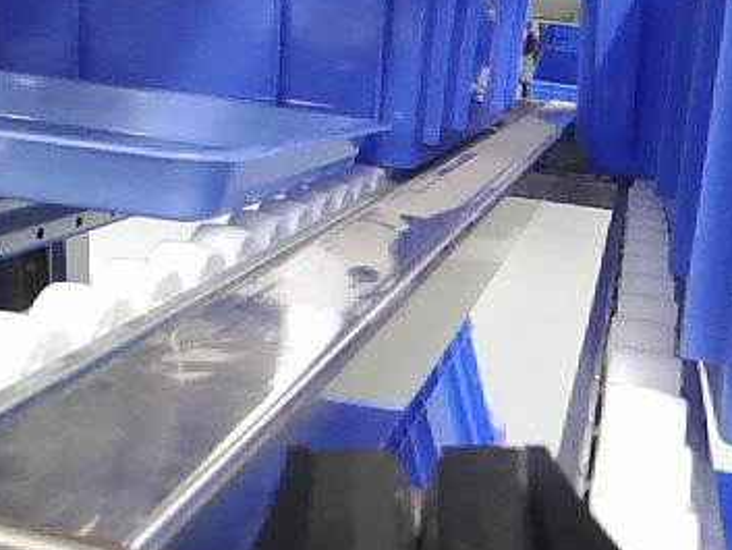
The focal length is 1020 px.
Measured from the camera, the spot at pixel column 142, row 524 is 19 cm away.
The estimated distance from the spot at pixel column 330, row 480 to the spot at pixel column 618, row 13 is 65 cm.
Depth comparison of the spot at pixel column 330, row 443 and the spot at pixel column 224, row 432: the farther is the spot at pixel column 330, row 443.
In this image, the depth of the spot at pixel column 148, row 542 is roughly 19 cm.
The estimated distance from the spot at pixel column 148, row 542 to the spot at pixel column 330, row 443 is 10 cm.
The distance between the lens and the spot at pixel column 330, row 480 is 10 cm.
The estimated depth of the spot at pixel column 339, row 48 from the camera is 65 cm.
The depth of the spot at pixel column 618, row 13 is 70 cm.
